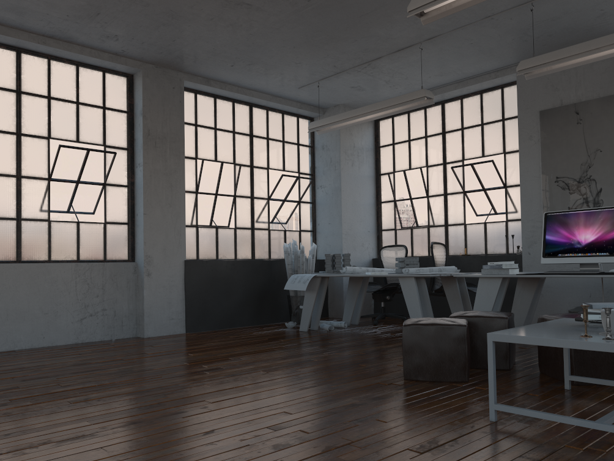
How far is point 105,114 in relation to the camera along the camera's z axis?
6420 millimetres

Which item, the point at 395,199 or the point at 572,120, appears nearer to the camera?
the point at 572,120

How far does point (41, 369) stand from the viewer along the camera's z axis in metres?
4.41

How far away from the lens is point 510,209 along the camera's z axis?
717 cm

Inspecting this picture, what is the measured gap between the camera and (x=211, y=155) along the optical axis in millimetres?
7414

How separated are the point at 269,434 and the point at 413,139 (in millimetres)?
6478

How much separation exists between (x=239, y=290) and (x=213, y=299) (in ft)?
1.39

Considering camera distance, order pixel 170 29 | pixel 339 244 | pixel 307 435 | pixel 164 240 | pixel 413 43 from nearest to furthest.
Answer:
pixel 307 435 → pixel 170 29 → pixel 413 43 → pixel 164 240 → pixel 339 244

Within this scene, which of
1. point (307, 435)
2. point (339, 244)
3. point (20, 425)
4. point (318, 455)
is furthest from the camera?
point (339, 244)

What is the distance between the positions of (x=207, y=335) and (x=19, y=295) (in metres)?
2.06

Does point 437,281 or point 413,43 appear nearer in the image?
point 413,43

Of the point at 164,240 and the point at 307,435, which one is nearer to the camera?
the point at 307,435

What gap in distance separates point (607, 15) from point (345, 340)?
4242 mm

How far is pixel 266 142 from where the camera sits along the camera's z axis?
8084 millimetres

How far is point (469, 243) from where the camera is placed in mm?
7584

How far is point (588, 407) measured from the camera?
2951mm

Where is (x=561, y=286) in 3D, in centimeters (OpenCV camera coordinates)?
(299, 65, 634)

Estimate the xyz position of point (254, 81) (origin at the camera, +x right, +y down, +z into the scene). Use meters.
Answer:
(-0.70, -1.97, 7.27)

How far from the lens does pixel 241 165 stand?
25.4 feet

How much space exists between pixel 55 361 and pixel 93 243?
1.78m

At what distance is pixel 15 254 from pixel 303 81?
161 inches

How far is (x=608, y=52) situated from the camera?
4736 millimetres

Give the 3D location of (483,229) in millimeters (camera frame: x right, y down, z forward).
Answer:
(2423, -16, 7443)
